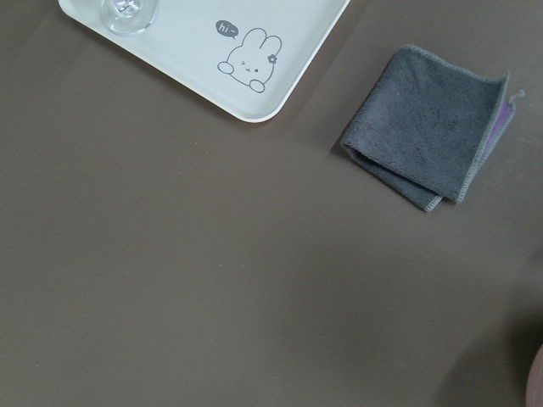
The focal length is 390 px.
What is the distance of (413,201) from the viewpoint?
0.382m

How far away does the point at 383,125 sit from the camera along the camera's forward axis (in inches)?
15.14

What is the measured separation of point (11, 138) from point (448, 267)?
1.642 feet

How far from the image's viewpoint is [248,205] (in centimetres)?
40.9

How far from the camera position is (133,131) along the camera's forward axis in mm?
437

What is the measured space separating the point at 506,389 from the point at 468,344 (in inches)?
1.97

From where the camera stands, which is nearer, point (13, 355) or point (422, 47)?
point (422, 47)

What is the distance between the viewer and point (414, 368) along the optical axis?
369 millimetres

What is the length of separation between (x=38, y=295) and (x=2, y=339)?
0.212ft

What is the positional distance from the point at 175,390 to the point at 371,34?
1.375 ft

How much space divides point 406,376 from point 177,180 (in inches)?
11.85

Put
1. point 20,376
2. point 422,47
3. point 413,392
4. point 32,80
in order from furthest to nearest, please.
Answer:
point 32,80, point 20,376, point 422,47, point 413,392

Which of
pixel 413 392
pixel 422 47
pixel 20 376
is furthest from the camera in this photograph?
pixel 20 376

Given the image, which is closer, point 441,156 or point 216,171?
point 441,156

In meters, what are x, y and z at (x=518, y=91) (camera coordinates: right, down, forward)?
(0.238, -0.108, 0.378)

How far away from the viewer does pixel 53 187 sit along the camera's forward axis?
1.457 ft

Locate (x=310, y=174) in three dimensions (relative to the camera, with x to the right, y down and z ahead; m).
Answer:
(0.039, -0.029, 0.402)

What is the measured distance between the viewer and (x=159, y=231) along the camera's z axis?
1.379ft

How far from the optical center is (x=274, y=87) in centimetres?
41.5

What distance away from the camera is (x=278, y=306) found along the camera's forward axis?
0.394 meters

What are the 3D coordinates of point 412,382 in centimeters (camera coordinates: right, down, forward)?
(13.2, 17.0, 36.8)

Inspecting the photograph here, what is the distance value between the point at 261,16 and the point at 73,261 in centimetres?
33.9

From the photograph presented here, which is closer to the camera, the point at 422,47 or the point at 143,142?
the point at 422,47
